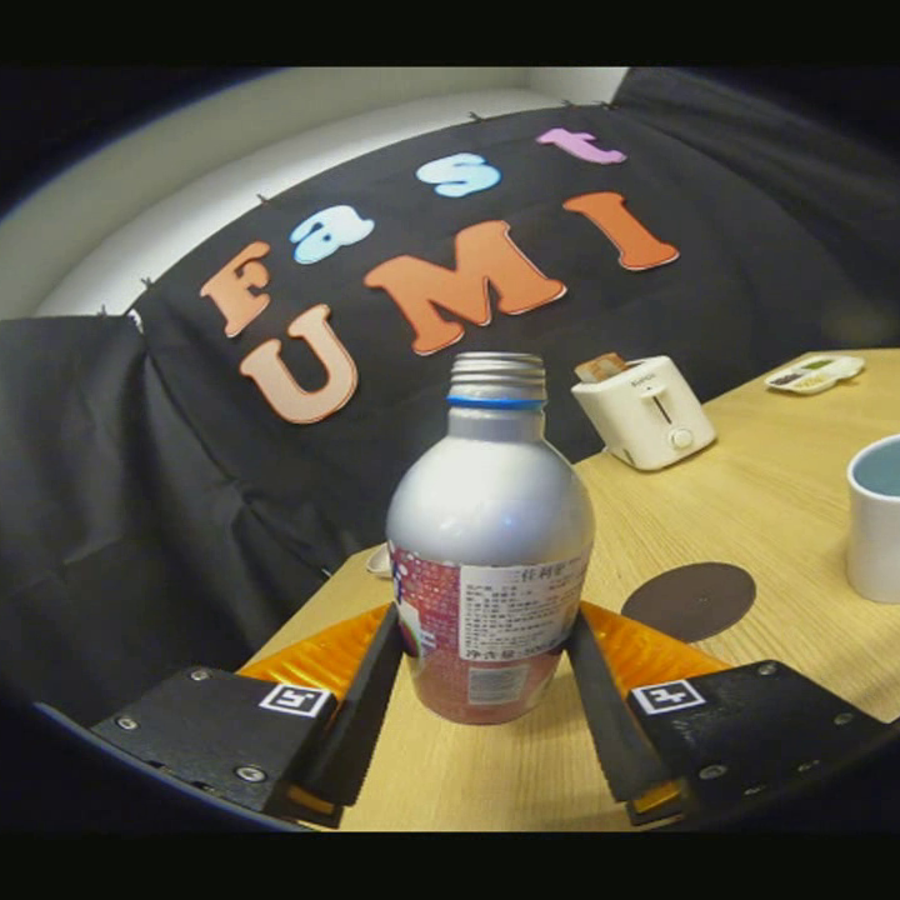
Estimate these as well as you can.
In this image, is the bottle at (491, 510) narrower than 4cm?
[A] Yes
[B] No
B
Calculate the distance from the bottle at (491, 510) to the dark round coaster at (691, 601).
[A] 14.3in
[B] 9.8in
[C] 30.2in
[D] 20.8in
B
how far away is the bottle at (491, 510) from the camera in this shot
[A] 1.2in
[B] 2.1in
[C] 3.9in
C
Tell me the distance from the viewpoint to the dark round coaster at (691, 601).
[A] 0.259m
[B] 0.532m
A
